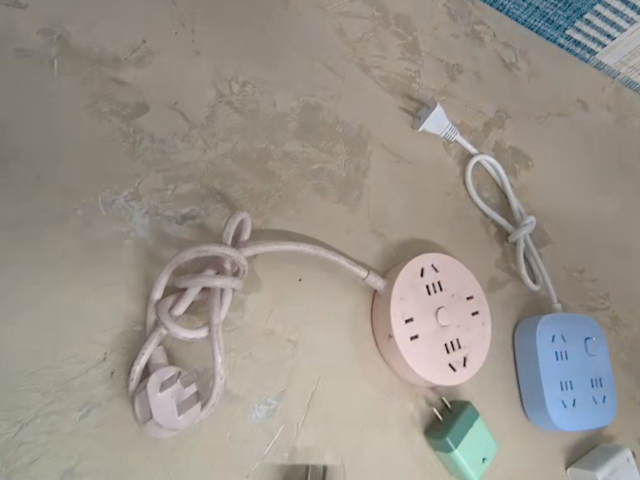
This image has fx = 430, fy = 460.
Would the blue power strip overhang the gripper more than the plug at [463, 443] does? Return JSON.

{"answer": "yes"}

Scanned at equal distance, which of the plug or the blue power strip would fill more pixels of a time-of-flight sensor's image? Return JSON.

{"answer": "the blue power strip"}

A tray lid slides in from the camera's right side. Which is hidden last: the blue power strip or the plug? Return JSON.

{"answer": "the plug"}

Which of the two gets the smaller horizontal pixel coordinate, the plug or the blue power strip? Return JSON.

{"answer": "the plug"}

